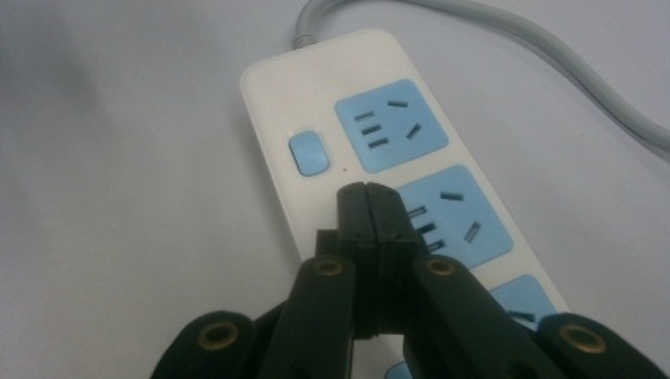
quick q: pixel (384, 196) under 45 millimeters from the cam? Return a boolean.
False
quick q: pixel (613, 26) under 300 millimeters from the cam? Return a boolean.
True
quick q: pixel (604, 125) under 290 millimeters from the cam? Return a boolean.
True
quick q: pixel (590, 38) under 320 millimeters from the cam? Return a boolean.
True
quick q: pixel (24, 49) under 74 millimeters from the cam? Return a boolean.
False
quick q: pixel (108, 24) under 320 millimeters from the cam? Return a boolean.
True
